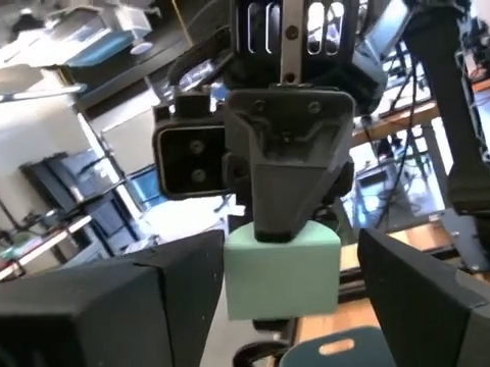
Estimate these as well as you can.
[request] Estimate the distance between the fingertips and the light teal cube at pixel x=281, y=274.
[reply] Close to 11 mm.
